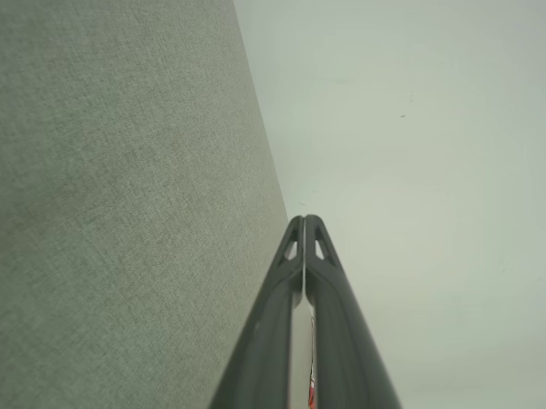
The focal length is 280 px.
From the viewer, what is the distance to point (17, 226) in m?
0.130

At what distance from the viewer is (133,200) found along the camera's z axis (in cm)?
19.2

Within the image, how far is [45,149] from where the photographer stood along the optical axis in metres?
0.144

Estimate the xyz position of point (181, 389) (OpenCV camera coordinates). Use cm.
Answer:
(-6.9, 14.1, 20.9)

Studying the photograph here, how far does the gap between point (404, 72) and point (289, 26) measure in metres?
0.211

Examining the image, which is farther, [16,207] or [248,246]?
[248,246]

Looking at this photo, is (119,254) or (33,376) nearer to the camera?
(33,376)

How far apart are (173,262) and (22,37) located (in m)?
0.154

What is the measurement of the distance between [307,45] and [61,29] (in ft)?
1.330

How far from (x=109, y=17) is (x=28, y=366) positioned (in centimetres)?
20.7

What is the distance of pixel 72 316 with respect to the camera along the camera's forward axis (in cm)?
14.5

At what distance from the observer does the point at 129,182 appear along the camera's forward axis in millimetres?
191

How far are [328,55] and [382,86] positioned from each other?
0.357 ft

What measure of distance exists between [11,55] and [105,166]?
6.5 cm

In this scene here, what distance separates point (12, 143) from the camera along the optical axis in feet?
0.433

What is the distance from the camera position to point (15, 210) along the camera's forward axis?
0.424 ft

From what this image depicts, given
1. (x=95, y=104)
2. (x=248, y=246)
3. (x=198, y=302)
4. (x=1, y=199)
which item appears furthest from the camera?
(x=248, y=246)

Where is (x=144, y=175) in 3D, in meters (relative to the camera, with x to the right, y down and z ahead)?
(-0.090, -0.021, 0.204)

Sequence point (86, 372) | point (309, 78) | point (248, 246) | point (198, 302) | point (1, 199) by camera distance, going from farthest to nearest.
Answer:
point (309, 78) > point (248, 246) > point (198, 302) > point (86, 372) > point (1, 199)

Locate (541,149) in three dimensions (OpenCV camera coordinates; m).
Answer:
(0.499, -0.105, 0.458)

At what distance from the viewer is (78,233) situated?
15.4 cm

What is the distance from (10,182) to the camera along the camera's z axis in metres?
0.128

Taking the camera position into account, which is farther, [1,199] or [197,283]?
[197,283]
